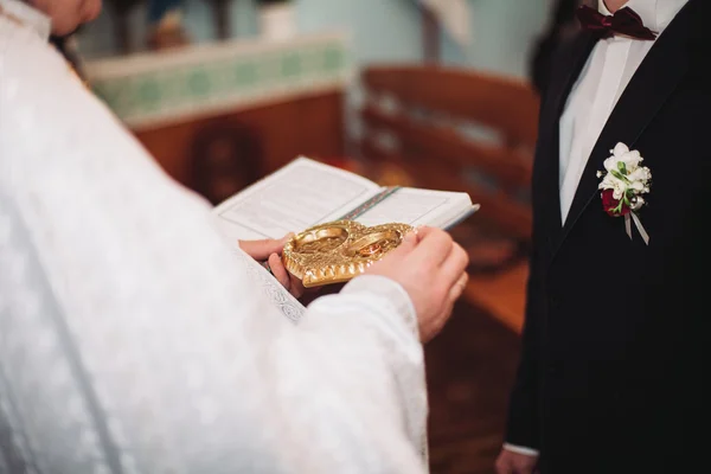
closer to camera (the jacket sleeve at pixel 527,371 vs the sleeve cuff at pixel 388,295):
sleeve cuff
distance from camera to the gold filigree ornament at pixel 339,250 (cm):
123.3
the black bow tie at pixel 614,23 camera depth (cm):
132.6
